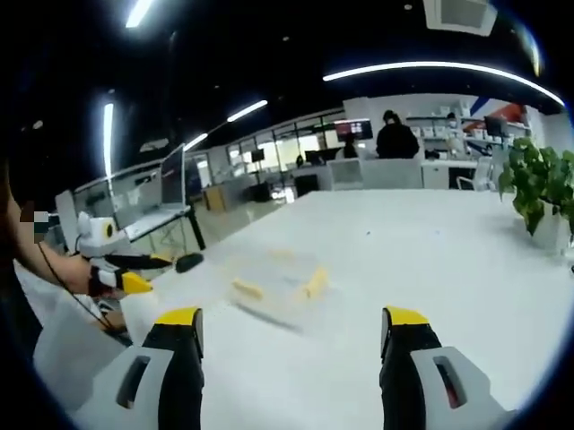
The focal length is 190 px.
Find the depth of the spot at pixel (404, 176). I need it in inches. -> 45.6 inches
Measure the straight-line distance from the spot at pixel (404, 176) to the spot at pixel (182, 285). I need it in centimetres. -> 140.7 centimetres
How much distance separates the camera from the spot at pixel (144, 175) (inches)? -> 155.1 inches
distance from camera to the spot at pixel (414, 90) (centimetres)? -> 339.3 centimetres
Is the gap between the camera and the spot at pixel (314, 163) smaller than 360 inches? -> Yes
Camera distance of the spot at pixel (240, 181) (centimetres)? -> 488.9 centimetres
